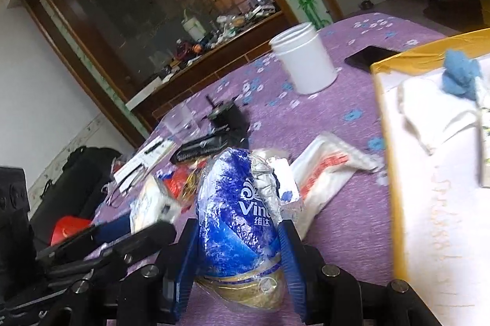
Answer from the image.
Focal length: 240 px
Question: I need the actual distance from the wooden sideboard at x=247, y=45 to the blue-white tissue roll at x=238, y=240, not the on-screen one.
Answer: 130.9 centimetres

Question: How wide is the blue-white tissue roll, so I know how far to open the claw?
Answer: 3.4 centimetres

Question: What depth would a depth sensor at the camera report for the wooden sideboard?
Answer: 121.4 centimetres

